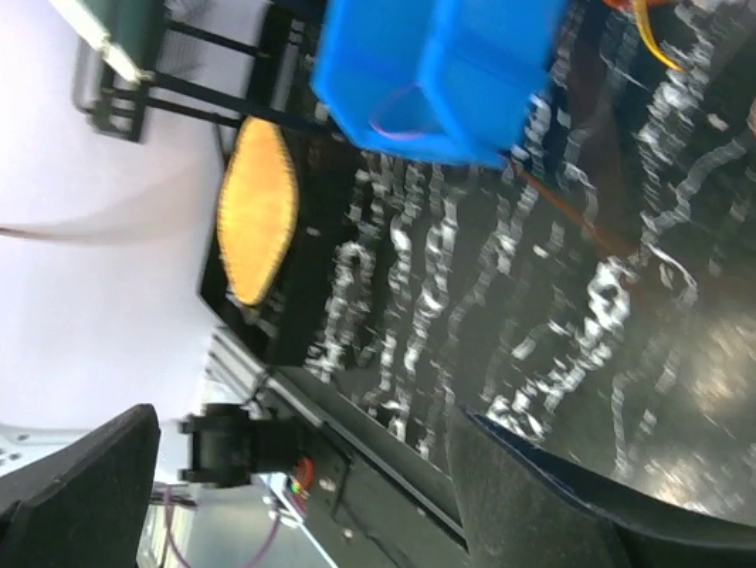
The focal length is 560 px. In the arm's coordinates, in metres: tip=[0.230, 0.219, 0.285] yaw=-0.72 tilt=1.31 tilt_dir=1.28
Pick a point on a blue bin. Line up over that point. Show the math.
Blue bin: at (426, 75)
Where the gripper would land: (741, 429)
Error right in the image ~ -0.096 m
Error up in the image ~ 0.225 m
Image right, in the arm's axes = (cos(yaw), sin(yaw)) = (cos(-0.72), sin(-0.72)) = (0.752, -0.659)
Image up, in the arm's axes = (-sin(yaw), cos(yaw)) = (0.659, 0.752)
Move = error right * image right + error up * image up = -0.096 * (0.752, -0.659) + 0.225 * (0.659, 0.752) = (0.076, 0.232) m
New position = tip + move = (0.230, 0.219) + (0.076, 0.232) = (0.306, 0.451) m
Length of the move = sqrt(0.076**2 + 0.232**2) = 0.244 m
Lined up before the move (within 0.02 m)? 0.244 >= 0.02, so no
